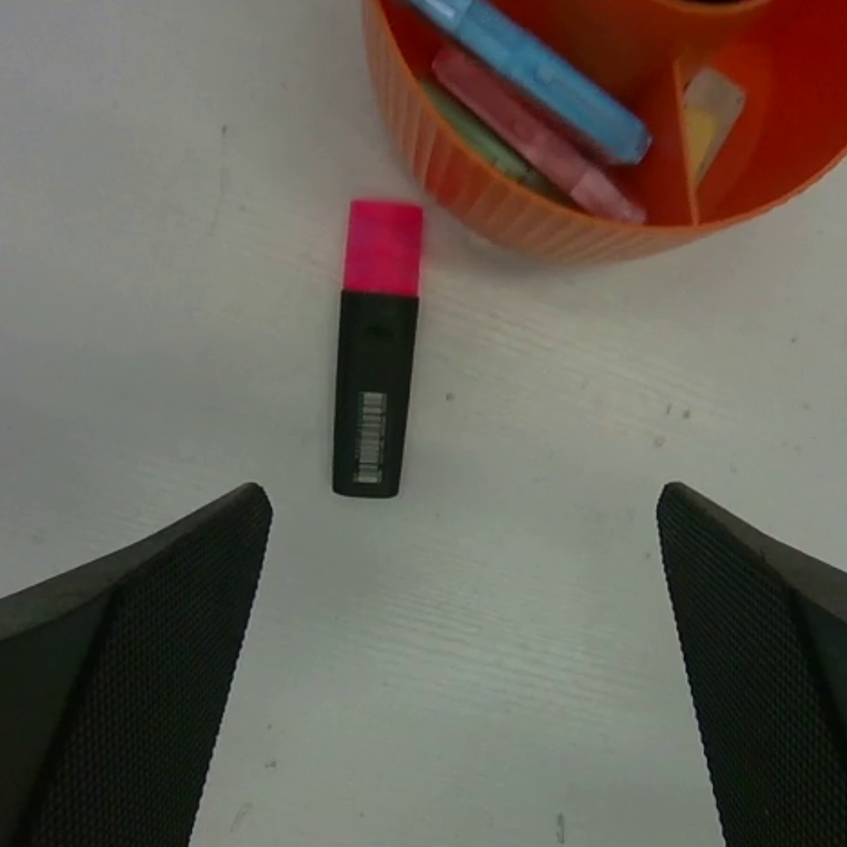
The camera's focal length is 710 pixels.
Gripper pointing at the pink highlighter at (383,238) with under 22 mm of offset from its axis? No.
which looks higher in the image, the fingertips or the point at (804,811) The fingertips.
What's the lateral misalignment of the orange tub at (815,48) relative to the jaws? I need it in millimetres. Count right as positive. 112
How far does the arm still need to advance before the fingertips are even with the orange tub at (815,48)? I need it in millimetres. 156
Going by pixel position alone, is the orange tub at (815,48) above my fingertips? Yes.
